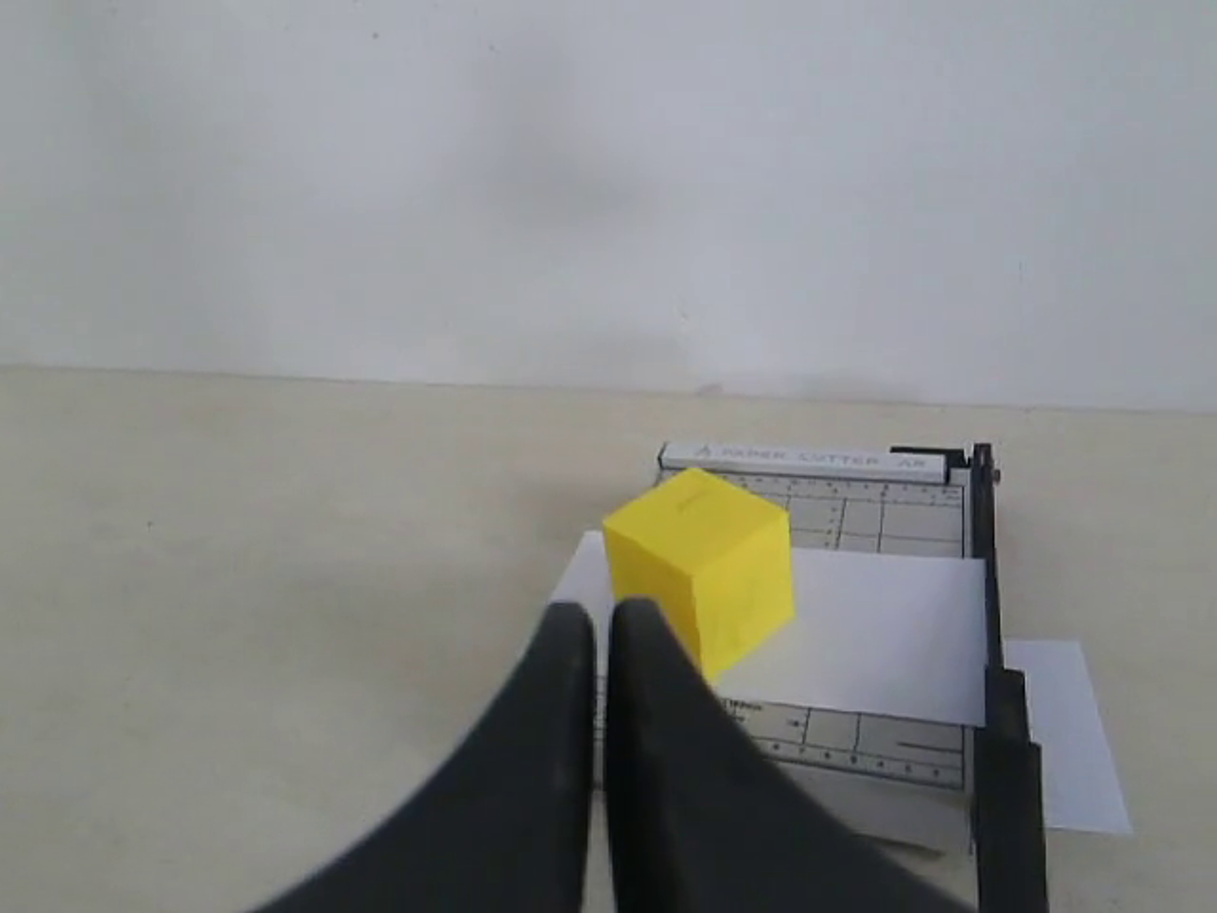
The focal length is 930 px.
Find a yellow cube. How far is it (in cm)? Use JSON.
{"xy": [698, 546], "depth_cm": 40.4}
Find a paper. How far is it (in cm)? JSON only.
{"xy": [1084, 799], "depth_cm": 38.6}
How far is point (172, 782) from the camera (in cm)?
46.9
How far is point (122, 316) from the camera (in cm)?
92.2
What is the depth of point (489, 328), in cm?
77.3
